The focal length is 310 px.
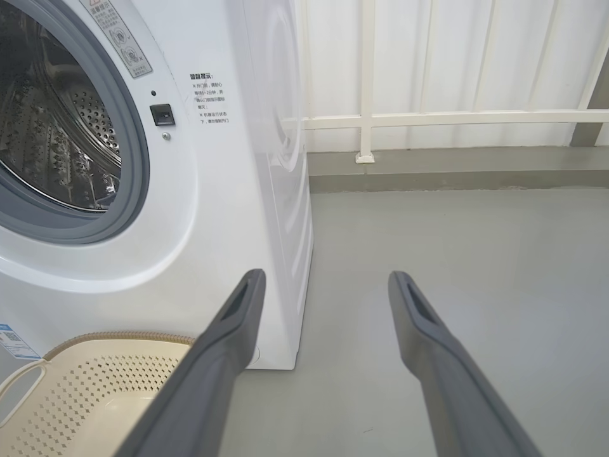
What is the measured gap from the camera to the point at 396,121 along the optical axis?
3.487 ft

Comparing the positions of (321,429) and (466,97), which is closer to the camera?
(321,429)

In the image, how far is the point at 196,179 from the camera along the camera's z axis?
0.36m

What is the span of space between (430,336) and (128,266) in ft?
1.58

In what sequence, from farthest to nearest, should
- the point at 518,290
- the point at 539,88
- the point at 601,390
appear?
the point at 539,88, the point at 518,290, the point at 601,390

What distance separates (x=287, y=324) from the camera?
48.1 centimetres

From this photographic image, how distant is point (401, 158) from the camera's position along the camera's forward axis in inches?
45.92

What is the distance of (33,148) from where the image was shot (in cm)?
54.3

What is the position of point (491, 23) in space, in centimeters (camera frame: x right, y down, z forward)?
(56.8, -62.3, 88.7)

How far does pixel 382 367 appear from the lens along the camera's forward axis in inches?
21.29

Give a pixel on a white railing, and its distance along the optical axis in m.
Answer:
(482, 117), 1.032 m

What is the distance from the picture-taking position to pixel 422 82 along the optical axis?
1.02 meters

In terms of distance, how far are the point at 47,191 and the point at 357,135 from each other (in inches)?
36.01

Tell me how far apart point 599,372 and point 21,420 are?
89.6 cm

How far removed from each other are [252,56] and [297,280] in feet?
1.25

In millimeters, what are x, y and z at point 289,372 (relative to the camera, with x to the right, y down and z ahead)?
(-26, 256, 549)

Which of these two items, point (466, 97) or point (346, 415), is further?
point (466, 97)

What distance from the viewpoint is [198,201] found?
36.7cm
